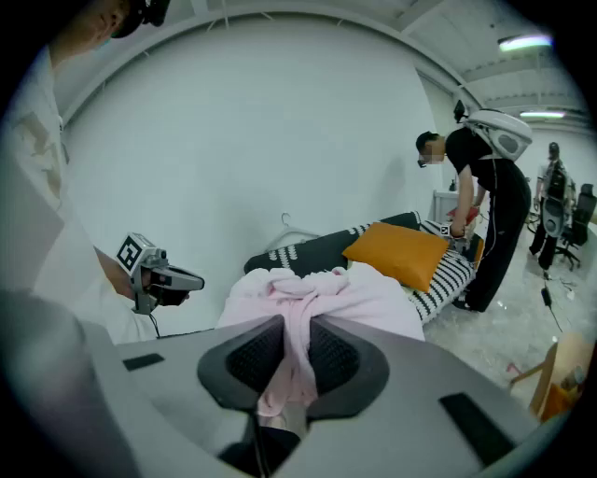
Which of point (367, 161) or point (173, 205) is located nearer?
point (173, 205)

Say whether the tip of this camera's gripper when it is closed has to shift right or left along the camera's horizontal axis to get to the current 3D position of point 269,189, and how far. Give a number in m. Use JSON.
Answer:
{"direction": "left", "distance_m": 0.165}

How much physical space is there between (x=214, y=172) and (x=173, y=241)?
0.503 meters

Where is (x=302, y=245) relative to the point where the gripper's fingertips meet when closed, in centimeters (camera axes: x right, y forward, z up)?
(3.1, 75.8, 2.8)

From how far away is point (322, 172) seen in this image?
0.816 meters

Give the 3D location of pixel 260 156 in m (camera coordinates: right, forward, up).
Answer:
(-0.216, 0.718, 0.481)

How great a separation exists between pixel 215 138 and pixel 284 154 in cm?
41.2

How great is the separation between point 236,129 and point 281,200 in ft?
1.629

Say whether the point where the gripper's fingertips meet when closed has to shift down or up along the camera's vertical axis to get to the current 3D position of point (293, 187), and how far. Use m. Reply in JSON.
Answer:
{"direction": "up", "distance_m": 0.373}

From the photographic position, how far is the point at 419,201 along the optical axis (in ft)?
3.372

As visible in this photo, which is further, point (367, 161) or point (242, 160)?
point (367, 161)

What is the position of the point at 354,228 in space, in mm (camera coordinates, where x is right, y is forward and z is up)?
(372, 913, 87)

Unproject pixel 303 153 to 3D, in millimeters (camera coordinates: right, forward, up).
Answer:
(28, 762, 521)

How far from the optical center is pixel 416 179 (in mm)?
972

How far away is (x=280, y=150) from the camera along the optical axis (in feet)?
2.399

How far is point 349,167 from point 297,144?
0.368 metres

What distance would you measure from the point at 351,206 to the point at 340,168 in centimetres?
26.5

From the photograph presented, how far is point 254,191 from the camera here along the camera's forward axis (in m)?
0.766

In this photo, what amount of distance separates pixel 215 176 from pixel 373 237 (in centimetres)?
92.5

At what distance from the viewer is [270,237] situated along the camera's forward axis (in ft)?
2.797

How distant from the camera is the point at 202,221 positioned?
743 mm

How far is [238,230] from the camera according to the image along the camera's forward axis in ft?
2.633

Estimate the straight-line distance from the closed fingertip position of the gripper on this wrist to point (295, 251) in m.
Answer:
0.749

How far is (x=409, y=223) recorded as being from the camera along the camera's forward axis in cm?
96.9
